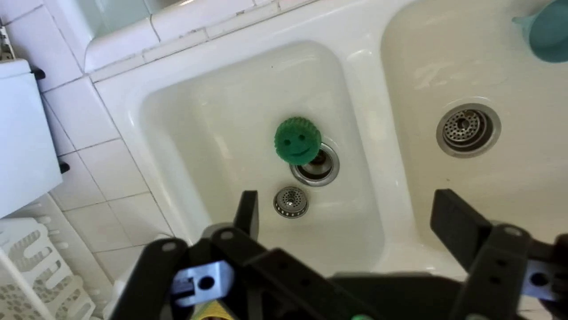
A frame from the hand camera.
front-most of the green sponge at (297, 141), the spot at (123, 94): spot at (123, 94)
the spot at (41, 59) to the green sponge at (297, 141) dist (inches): 18.3
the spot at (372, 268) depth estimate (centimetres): 58.7
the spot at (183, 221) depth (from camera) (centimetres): 61.8
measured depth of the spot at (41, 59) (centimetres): 53.3
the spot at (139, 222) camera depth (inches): 25.2
